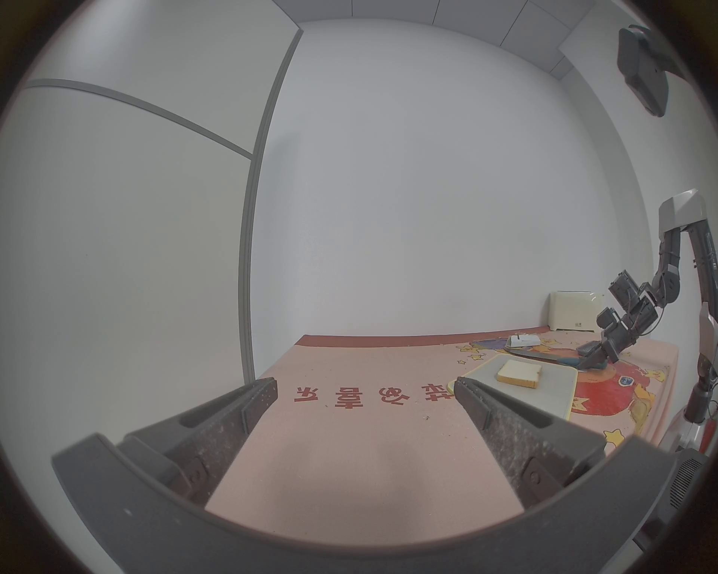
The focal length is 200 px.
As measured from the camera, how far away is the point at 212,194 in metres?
0.236

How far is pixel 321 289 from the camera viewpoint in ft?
2.141

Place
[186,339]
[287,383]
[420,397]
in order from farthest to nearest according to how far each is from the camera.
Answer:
[287,383] → [420,397] → [186,339]

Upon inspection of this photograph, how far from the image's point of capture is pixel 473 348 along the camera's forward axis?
0.495m

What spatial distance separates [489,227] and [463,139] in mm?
412

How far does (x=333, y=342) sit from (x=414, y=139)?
2.719ft

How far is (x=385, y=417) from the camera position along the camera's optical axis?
9.00 inches

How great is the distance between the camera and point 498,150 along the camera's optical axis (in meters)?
0.659

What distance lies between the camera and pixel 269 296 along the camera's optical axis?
64.9 cm

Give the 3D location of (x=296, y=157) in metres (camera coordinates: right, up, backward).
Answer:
(-0.249, 0.501, -0.651)

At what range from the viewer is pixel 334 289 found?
0.653m

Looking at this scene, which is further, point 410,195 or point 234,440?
point 410,195

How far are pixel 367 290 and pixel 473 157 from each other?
721 millimetres

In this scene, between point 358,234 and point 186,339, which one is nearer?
point 186,339

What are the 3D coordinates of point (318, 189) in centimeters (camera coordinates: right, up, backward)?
(-15.3, 35.3, -65.2)

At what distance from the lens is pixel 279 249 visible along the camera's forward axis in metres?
0.650

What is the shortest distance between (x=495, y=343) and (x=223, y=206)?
0.748 m

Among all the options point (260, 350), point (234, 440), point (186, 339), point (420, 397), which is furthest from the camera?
point (260, 350)

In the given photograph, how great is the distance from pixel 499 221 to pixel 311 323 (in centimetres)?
82.6

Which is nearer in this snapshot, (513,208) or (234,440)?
(234,440)

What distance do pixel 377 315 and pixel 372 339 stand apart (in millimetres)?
84

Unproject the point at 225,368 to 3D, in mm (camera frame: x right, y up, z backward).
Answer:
(-218, -132, -262)

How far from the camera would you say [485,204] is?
66.2 cm
